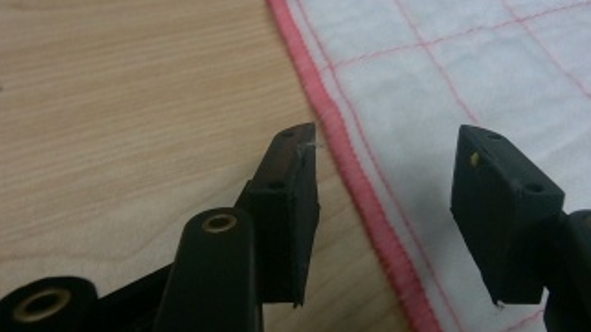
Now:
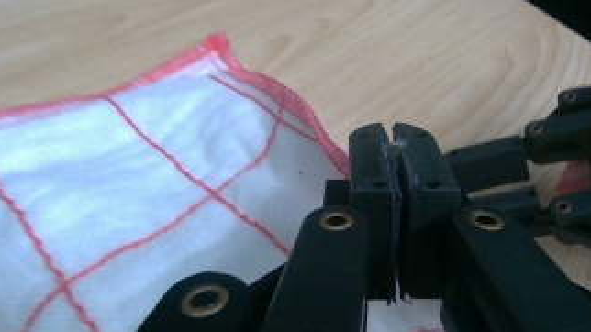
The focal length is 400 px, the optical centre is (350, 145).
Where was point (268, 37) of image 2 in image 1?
out of view
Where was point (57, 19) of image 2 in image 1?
out of view
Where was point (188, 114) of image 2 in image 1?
out of view
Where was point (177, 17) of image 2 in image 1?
out of view
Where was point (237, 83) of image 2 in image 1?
out of view
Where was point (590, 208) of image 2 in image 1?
out of view
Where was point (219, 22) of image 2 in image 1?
out of view
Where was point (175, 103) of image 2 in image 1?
out of view
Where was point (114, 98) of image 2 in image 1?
out of view
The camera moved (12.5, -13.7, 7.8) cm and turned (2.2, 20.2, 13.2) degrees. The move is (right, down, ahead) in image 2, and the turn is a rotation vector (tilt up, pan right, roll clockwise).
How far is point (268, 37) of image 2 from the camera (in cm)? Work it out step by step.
Same point in image 1: out of view, so can't triangulate
Depth by eye ≈ 24.1 cm
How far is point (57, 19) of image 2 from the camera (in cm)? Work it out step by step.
Same point in image 1: out of view, so can't triangulate
Depth by eye ≈ 21.0 cm
